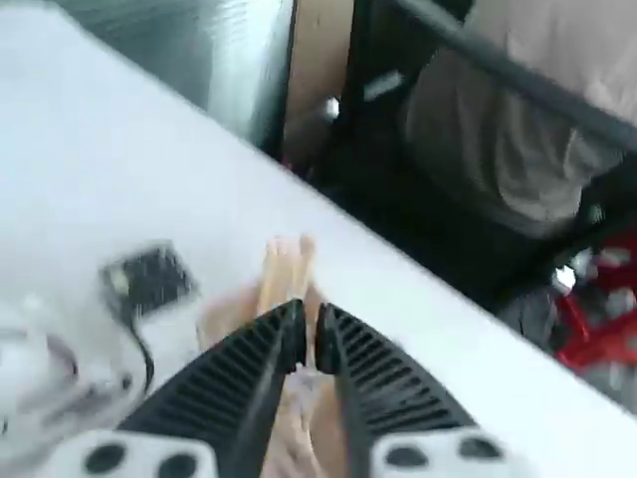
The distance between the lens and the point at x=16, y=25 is 21 inches.
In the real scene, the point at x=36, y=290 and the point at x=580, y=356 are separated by 55 inches, point to point.
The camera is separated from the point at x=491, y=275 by 29 inches.
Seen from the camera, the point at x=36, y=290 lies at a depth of 14 inches.
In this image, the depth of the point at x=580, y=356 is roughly 52 inches.
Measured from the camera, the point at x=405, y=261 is 19 inches away.
